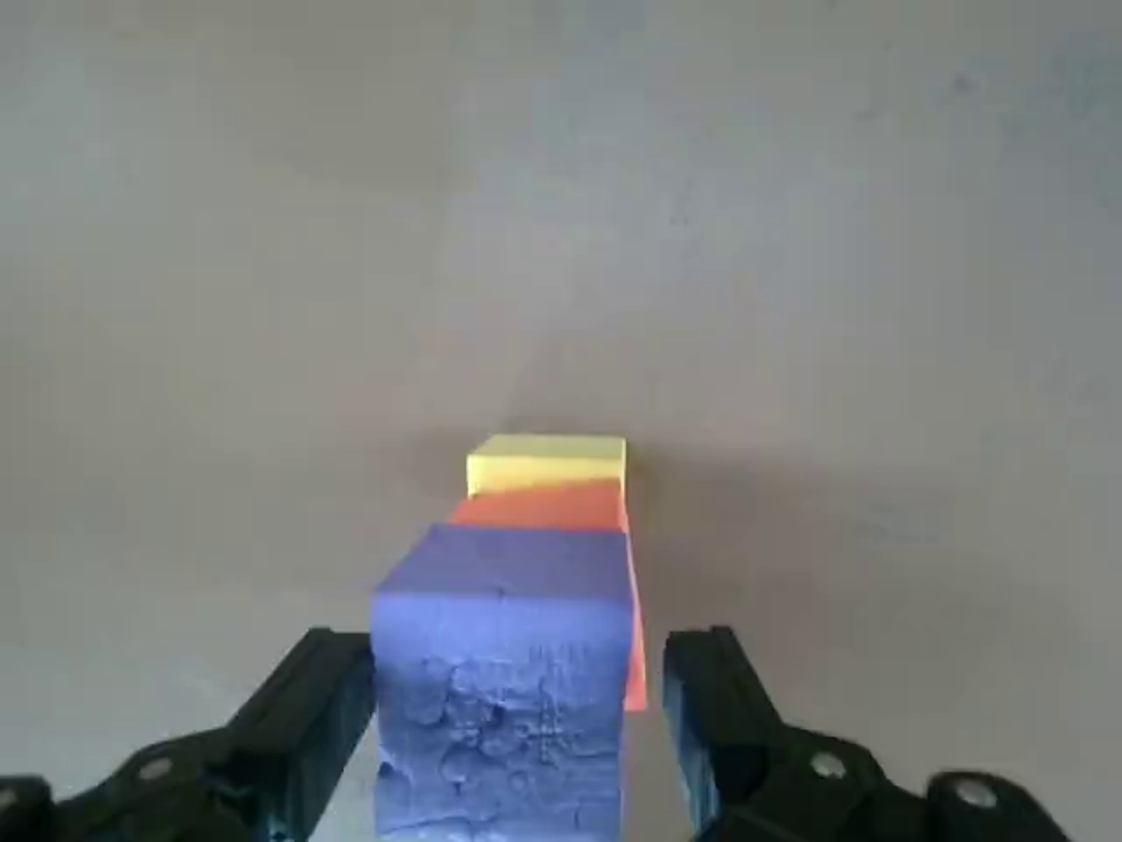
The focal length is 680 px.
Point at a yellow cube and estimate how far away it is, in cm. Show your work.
Position in the image: (509, 460)
Edges: (466, 464), (624, 460)
Size in the image = √((624 - 466)² + (464 - 460)²) = 158 px
Real size ≈ 6.2 cm
Depth = focal length · real size / size in the image = 680 · 6.2 / 158 = 26.7 cm
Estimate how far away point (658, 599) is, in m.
0.33
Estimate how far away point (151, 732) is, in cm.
37.3
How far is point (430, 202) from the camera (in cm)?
31.2
